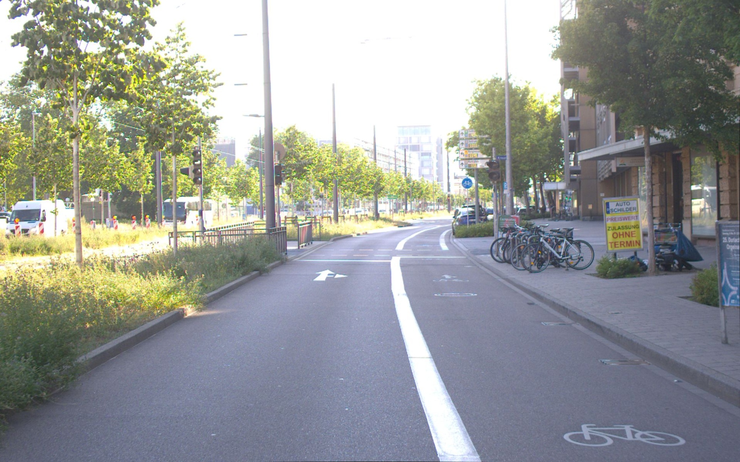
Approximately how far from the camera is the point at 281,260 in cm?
3543

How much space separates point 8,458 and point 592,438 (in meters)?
3.86

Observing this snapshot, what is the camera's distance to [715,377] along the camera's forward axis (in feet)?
37.8

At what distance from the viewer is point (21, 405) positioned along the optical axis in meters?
9.07

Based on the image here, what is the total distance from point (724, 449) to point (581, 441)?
0.95 metres

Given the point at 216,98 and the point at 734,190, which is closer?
the point at 216,98

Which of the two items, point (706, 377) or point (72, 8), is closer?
point (706, 377)

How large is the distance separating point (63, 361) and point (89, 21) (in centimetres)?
969

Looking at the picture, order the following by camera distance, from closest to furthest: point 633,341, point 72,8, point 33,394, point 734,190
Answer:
point 33,394
point 633,341
point 72,8
point 734,190

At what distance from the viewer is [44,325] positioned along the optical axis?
416 inches

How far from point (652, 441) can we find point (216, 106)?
2171 centimetres

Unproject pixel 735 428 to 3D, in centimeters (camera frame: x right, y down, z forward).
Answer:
(265, 145, 950)

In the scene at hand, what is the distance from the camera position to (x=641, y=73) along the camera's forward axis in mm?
27283

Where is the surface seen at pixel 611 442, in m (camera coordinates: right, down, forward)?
(1.64, 1.44, 8.85)

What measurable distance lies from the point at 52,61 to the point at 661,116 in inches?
521

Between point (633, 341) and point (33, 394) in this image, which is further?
point (633, 341)

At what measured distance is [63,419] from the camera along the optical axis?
31.3 feet

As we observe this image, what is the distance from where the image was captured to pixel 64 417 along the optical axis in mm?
9581

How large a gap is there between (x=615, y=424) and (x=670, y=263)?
59.8 feet

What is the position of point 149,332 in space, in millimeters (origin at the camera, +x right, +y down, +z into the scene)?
(-2505, 1210, 15192)

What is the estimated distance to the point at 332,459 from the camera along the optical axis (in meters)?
8.23

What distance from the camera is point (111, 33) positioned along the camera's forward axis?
19.3 m

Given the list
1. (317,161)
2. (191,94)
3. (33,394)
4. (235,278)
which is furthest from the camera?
(317,161)
